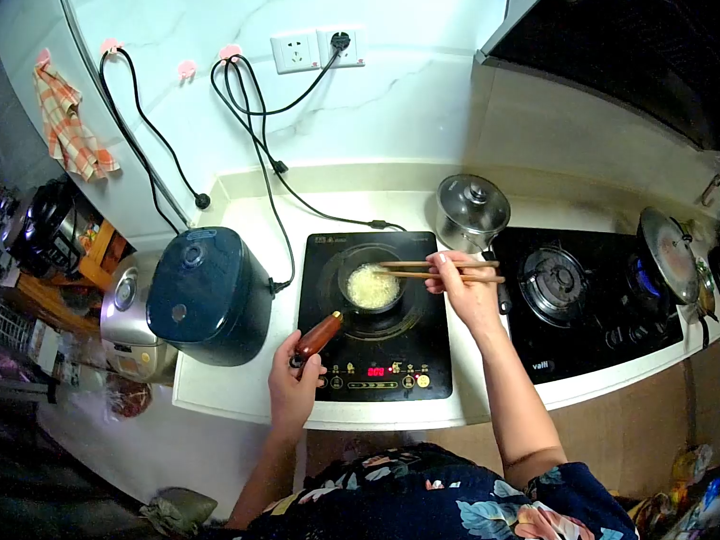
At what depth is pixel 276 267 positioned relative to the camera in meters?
0.637

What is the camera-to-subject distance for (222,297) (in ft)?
1.411

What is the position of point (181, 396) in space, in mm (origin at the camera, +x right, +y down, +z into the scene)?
(-395, 283, 515)

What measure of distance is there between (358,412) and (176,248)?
45.6 cm

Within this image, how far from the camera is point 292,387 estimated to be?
1.234 ft

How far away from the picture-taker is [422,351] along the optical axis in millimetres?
497

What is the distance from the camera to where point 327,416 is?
19.48 inches

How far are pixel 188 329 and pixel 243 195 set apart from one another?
467 mm

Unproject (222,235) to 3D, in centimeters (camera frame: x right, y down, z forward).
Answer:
(-24.7, -6.2, 48.2)

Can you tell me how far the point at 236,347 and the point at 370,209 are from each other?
0.447 m

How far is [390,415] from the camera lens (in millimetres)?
484

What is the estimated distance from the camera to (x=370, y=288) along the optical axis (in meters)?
0.542

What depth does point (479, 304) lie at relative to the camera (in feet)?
1.148

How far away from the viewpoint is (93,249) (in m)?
0.510

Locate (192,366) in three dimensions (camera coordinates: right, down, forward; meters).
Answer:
(-0.363, 0.211, 0.537)
